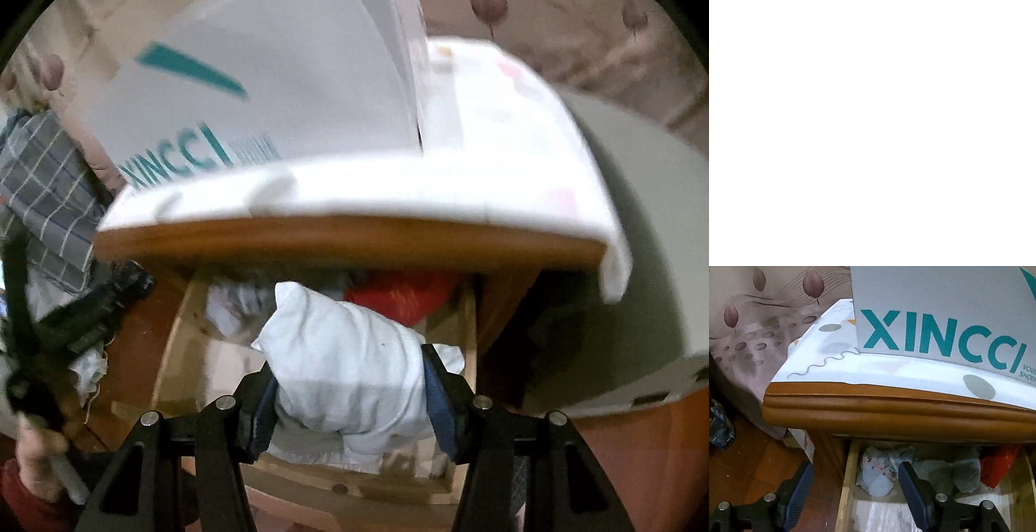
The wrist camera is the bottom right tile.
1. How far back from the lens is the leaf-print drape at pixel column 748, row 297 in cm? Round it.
About 33 cm from the camera.
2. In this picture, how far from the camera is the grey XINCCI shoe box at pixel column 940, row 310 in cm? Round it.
The grey XINCCI shoe box at pixel column 940, row 310 sits about 12 cm away.
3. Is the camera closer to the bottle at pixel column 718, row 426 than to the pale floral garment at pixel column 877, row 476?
No.
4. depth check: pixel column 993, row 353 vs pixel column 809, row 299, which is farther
Pixel column 809, row 299 is the farther one.
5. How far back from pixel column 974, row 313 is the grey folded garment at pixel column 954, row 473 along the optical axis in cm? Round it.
It's 14 cm deeper.
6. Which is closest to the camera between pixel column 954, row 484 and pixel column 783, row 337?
Pixel column 954, row 484 is closer to the camera.
